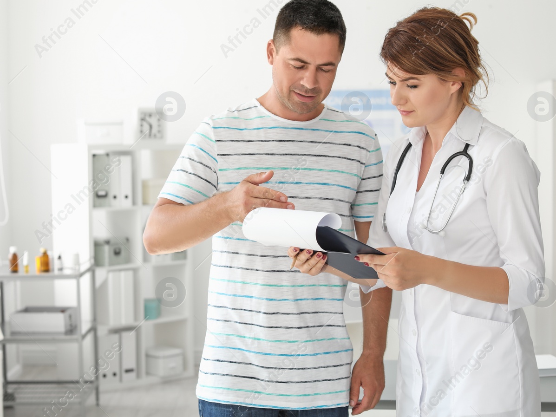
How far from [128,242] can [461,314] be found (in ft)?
10.7

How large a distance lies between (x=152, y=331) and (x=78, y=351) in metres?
0.69

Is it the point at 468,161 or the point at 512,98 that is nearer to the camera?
the point at 468,161

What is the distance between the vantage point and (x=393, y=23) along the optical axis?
4655 mm

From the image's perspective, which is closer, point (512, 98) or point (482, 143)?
point (482, 143)

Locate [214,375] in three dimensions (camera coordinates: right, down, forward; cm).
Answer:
(-15, 39, 141)

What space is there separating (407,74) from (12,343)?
3.47 m

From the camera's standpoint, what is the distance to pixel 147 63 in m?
4.60

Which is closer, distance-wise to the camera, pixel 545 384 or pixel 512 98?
pixel 545 384

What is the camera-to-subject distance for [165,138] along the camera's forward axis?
425cm

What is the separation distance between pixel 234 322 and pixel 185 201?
0.31m

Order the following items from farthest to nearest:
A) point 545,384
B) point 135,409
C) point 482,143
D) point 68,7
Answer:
1. point 68,7
2. point 135,409
3. point 545,384
4. point 482,143

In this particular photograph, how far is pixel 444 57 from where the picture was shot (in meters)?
1.36

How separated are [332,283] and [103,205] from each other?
9.68 ft

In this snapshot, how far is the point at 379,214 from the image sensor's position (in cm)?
155

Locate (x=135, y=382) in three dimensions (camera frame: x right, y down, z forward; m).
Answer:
(-1.00, 1.23, 4.20)

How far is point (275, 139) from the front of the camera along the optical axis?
1474 mm

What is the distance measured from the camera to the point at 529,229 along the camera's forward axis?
1.26 meters

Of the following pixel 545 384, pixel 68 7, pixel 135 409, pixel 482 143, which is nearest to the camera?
pixel 482 143

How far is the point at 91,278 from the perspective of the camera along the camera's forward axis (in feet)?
12.8

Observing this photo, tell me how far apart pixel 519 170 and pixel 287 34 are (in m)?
0.62

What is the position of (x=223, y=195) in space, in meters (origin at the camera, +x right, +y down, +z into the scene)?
(-0.12, -0.03, 1.30)

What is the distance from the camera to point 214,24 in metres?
4.59
